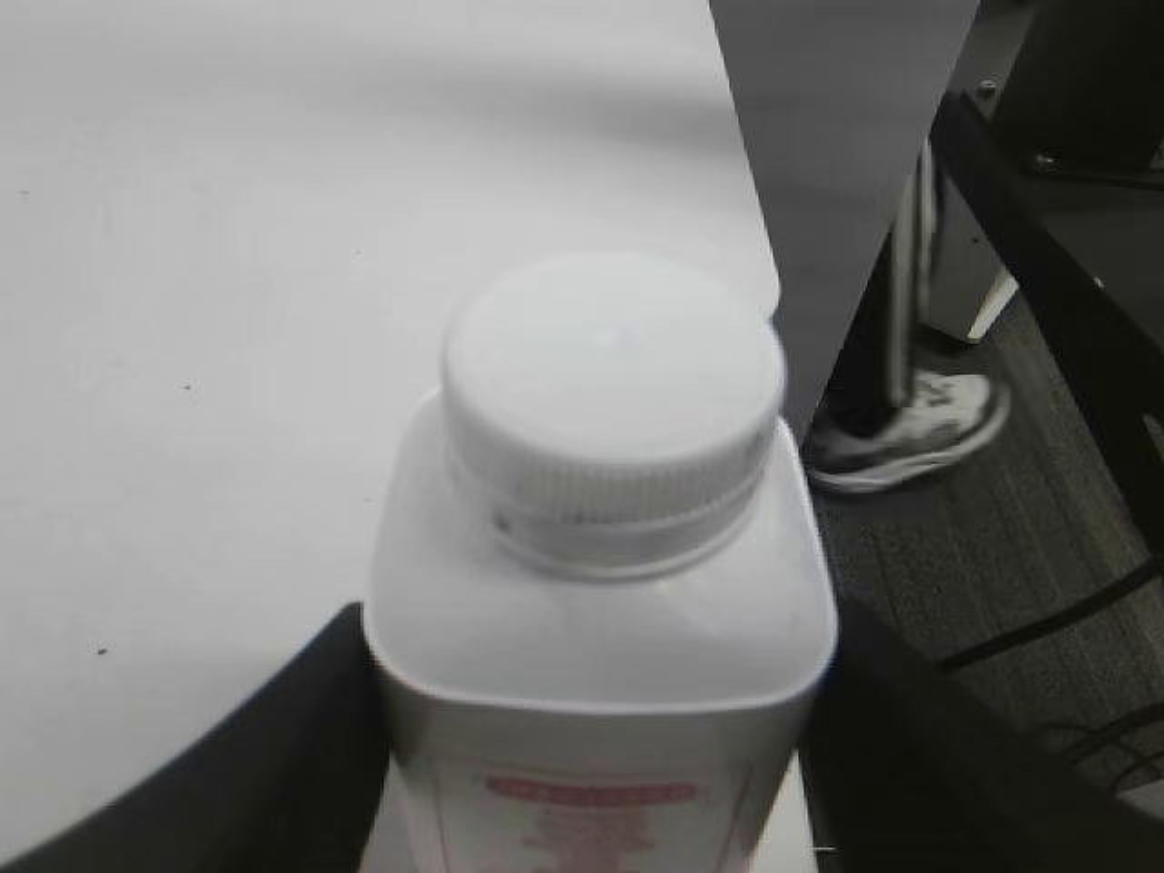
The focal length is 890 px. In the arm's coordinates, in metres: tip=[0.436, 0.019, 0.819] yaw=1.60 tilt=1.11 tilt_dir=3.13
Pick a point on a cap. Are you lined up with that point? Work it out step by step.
Cap: pixel (613, 391)
Spot straight below the gripper: (602, 671)
Gap right in the image ≈ -0.004 m
Gap up in the image ≈ 0.009 m
Image right, in the arm's axes = (cos(yaw), sin(yaw)) = (cos(1.60), sin(1.60)) = (-0.029, 1.000)
Image up, in the arm's axes = (-sin(yaw), cos(yaw)) = (-1.000, -0.029)
Move = gap right * image right + gap up * image up = -0.004 * (-0.029, 1.000) + 0.009 * (-1.000, -0.029) = (-0.009, -0.004) m
New position = tip + move = (0.436, 0.019) + (-0.009, -0.004) = (0.427, 0.015) m
Distance to move = sqrt((-0.009)^2 + (-0.004)^2) = 0.010 m
Lined up (within 0.02 m)? 0.010 < 0.02, so yes
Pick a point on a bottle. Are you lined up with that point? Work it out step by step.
Bottle: pixel (602, 628)
Spot straight below the gripper: (602, 671)
Gap right in the image ≈ -0.002 m
Gap up in the image ≈ -0.007 m (measured parallel to the ground, though from here the point appears above the landing spot)
Image right, in the arm's axes = (cos(yaw), sin(yaw)) = (cos(1.60), sin(1.60)) = (-0.029, 1.000)
Image up, in the arm's axes = (-sin(yaw), cos(yaw)) = (-1.000, -0.029)
Move = gap right * image right + gap up * image up = -0.002 * (-0.029, 1.000) + (-0.007) * (-1.000, -0.029) = (0.007, -0.002) m
New position = tip + move = (0.436, 0.019) + (0.007, -0.002) = (0.443, 0.017) m
Distance to move = sqrt(0.007^2 + (-0.002)^2) = 0.007 m
Lined up (within 0.02 m)? 0.007 < 0.02, so yes
